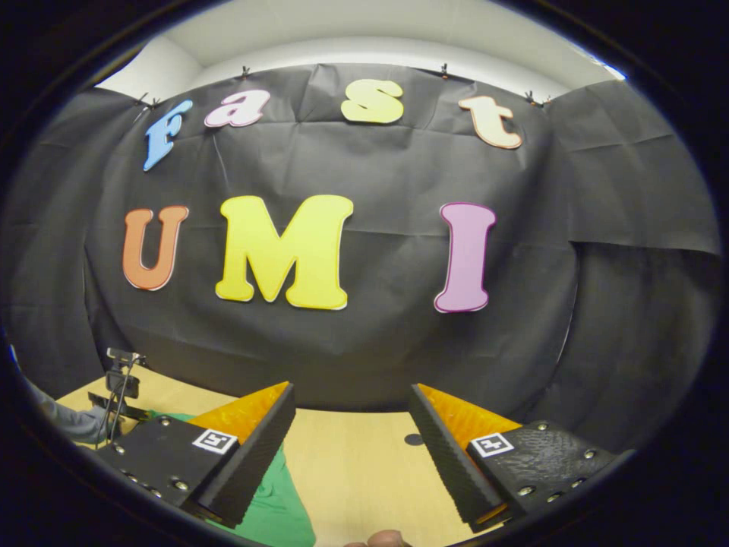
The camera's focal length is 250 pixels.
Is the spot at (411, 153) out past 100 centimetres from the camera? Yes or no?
No

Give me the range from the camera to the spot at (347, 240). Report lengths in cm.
58.4 centimetres

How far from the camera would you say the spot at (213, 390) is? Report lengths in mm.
567 millimetres

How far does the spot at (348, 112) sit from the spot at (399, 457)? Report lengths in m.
1.066 metres

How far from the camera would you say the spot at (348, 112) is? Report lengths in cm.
59.3 centimetres

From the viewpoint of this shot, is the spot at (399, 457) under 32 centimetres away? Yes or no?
No

